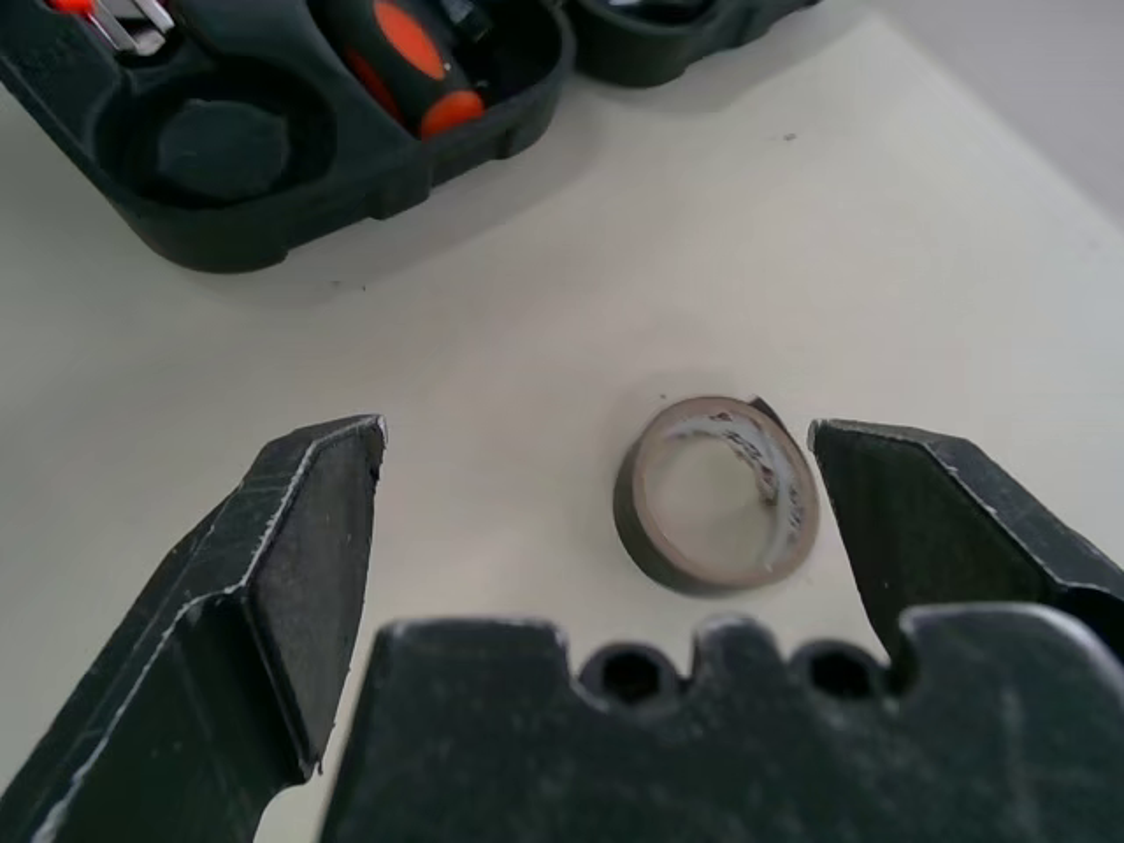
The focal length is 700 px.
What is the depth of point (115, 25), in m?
0.187
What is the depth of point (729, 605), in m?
0.179
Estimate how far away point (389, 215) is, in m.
0.193
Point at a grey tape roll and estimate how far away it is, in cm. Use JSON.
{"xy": [747, 425], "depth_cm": 18.9}
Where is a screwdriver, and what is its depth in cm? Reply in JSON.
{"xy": [383, 43], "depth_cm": 19.7}
